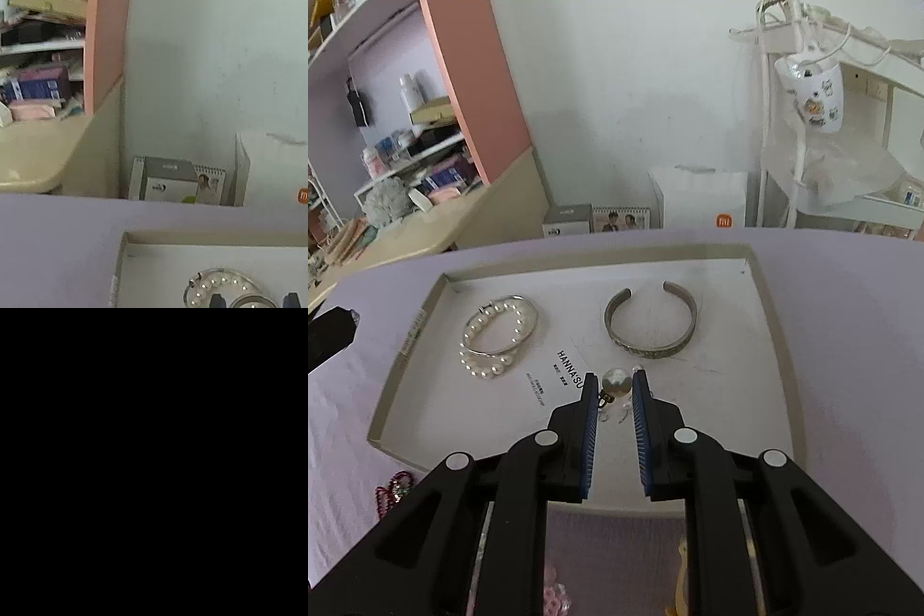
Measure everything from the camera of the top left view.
Could you estimate how far the white tray located at (117,298) is from the camera in cm?
=> 22.4 centimetres
what depth is the surface at (48,86) at
Give it in cm.
=> 53.0 centimetres
Q: distance between the surface at (15,224) and the surface at (288,113) in cm?
=> 67.4 centimetres
Work out how far the surface at (84,38) is from the white tray located at (117,298). Give it in cm.
=> 43.7 centimetres
Along the viewing direction, how far away is the surface at (153,150) in cm?
=> 86.2 centimetres
Tell me whether the surface at (191,134) is closer to the camera than the surface at (15,224). (Y/N)
=> N
depth from camera for the surface at (84,38)
Give it in cm.
=> 53.0 centimetres
